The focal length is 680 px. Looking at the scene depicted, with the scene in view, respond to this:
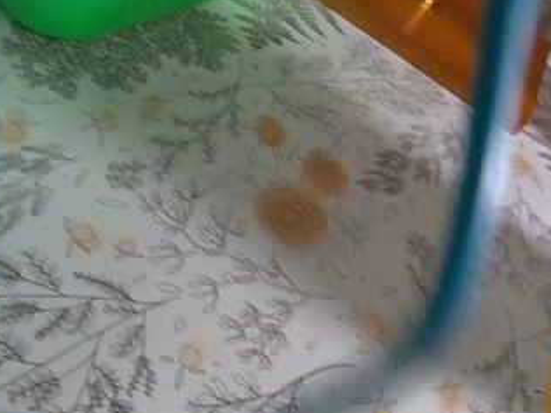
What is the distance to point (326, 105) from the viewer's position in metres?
0.411

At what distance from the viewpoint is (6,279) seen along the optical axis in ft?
0.875

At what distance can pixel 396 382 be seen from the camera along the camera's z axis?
12.63 inches

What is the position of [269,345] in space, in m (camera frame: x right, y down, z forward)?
(-0.003, 0.060, 0.302)

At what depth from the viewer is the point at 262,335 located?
30.3cm

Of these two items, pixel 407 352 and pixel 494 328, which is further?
pixel 494 328

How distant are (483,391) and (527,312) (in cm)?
6.5

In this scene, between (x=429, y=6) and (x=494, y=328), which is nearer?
(x=494, y=328)

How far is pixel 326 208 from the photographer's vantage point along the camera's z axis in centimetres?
36.3

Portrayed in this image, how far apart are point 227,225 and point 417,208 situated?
0.403 feet

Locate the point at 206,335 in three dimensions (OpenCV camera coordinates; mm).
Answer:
(-29, 54, 292)

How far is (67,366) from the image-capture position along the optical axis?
0.850ft

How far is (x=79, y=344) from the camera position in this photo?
0.266 m

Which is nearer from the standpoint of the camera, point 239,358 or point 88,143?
point 239,358

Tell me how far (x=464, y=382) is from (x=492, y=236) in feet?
0.340

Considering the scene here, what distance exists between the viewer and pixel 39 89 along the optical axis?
32.5 centimetres

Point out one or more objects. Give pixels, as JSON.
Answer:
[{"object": "blue cable", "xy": [506, 46]}]

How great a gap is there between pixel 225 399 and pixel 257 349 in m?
0.028
